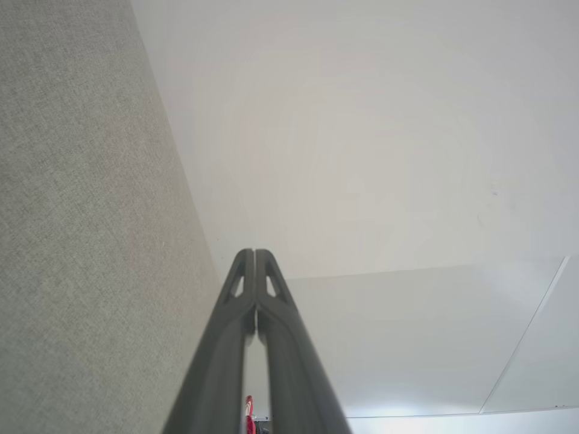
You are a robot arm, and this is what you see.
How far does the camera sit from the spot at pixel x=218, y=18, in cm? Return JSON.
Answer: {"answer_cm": 53.0}
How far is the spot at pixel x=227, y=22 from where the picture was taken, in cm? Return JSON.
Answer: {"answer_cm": 53.3}
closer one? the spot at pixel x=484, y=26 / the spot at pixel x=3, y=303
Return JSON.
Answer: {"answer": "spot at pixel x=3, y=303"}
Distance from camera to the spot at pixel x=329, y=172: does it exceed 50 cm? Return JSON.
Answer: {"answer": true}
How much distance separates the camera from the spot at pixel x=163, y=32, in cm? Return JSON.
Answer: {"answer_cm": 53.6}
